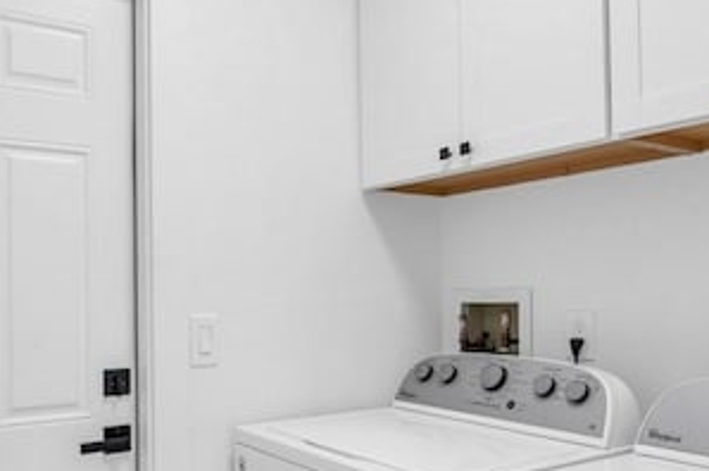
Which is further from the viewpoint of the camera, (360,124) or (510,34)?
(360,124)

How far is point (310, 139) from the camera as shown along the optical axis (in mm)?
1955

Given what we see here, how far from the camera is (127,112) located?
1.71m

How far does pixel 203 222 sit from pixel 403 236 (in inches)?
25.7

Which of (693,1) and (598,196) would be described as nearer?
(693,1)

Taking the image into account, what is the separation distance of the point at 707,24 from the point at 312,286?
1.07m

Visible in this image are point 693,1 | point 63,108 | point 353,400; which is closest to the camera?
point 693,1

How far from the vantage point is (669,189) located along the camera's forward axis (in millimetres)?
1670

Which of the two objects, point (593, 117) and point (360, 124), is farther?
point (360, 124)

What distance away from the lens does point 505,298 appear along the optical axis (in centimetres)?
198

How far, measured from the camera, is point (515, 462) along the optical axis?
1.33 m

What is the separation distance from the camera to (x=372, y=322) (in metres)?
2.02

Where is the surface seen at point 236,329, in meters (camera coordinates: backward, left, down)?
(-1.76, 0.31, 0.24)

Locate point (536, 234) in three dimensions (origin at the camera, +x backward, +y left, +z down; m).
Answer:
(-1.92, -0.47, 0.00)

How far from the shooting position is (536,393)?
5.34 ft

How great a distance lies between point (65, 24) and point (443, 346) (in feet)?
4.50

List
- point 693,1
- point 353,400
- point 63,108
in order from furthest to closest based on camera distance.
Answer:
point 353,400, point 63,108, point 693,1

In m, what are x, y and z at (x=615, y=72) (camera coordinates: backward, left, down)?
(-1.45, -0.50, -0.31)

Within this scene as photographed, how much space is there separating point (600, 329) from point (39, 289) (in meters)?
1.35

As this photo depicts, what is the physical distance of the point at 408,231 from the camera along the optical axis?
7.00ft

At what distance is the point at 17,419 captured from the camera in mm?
1489

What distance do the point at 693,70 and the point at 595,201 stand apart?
51 cm

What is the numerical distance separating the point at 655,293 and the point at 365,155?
83 cm
